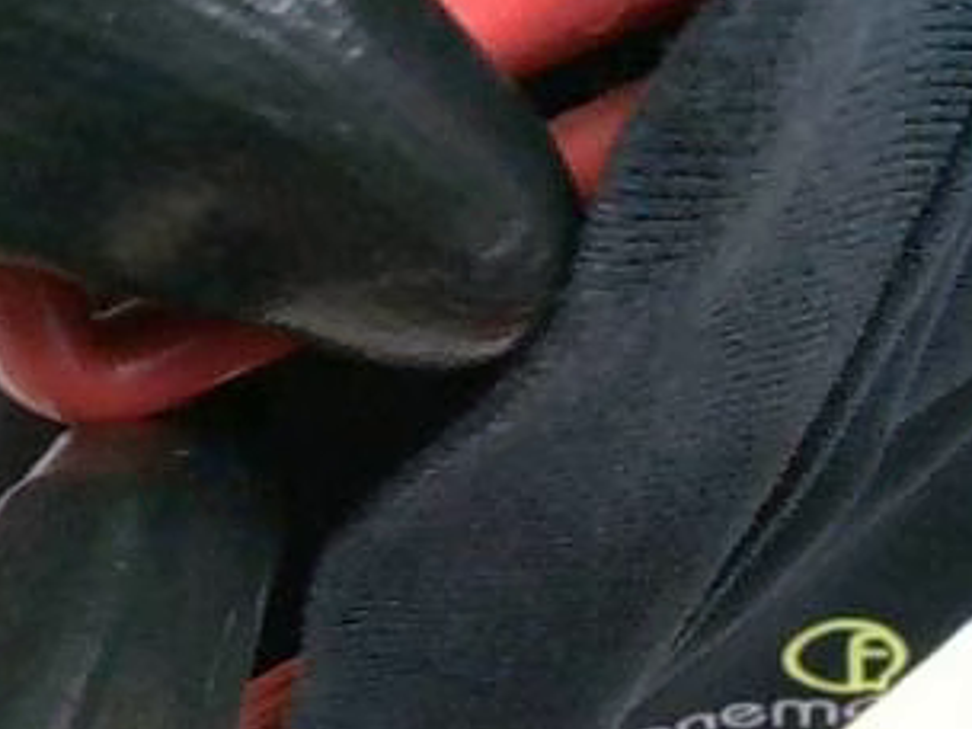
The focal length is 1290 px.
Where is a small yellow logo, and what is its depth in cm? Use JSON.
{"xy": [845, 660], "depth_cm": 20.5}
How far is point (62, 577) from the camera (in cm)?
6.5
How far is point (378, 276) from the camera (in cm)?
7.0
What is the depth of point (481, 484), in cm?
8.9
